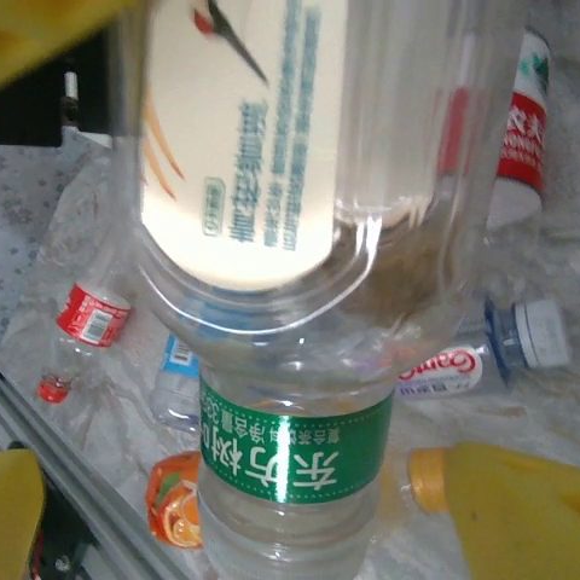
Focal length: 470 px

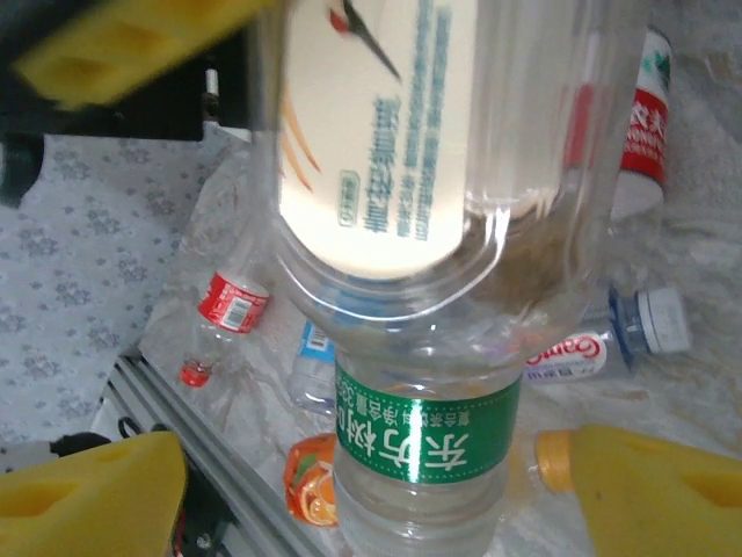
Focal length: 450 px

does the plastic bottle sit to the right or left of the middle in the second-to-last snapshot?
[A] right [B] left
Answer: A
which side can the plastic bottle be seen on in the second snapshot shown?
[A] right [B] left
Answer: A
